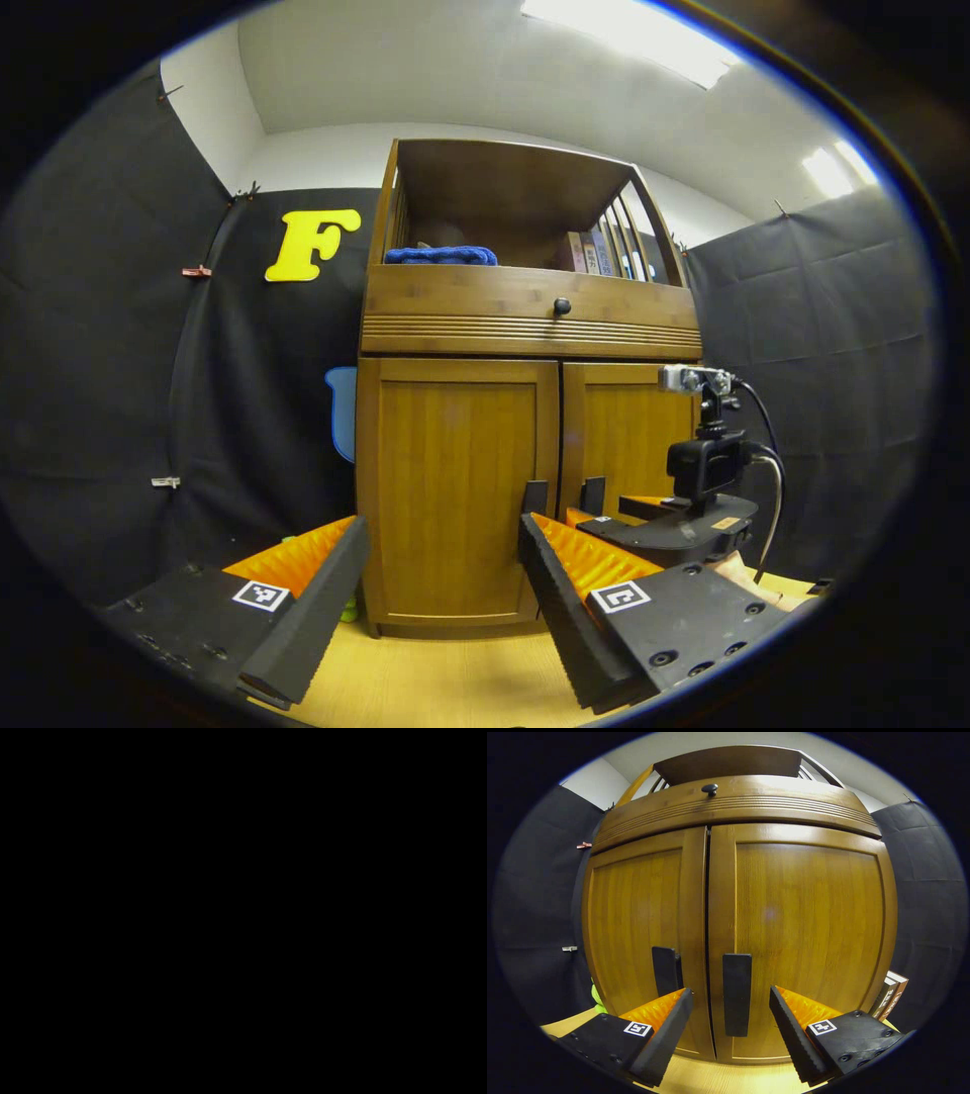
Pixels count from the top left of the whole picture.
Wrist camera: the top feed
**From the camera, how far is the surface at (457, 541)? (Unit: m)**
0.403 m

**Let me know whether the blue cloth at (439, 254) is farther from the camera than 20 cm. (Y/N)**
Y

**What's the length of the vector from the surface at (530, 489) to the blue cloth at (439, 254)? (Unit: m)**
0.439 m

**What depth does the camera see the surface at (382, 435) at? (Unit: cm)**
40.9 cm

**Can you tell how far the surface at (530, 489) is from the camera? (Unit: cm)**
40.7 cm

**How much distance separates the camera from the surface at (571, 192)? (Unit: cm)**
79.2 cm

